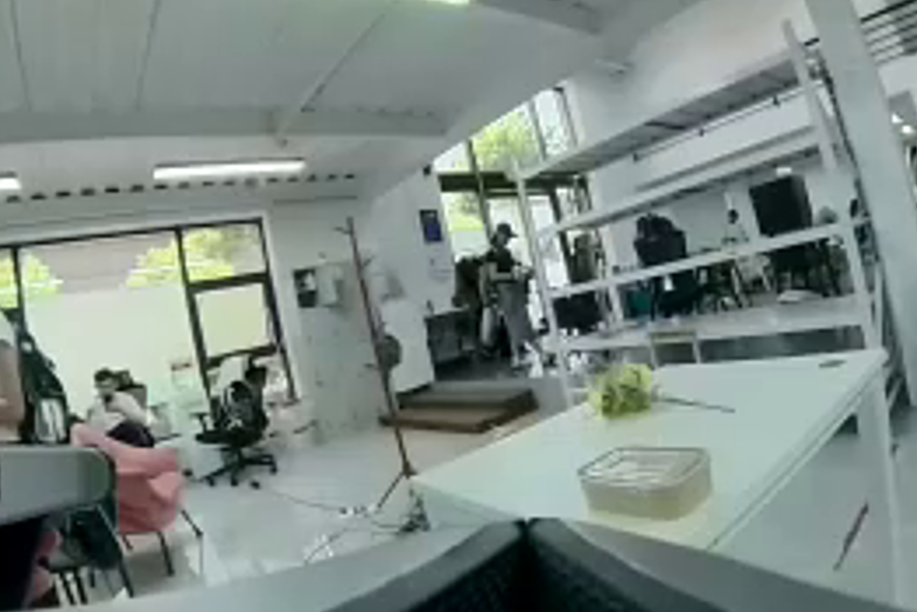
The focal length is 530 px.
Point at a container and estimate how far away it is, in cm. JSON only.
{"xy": [645, 484], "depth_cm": 58.8}
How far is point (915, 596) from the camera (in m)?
1.185
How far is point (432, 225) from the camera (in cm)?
605.8
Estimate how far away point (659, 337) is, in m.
2.837
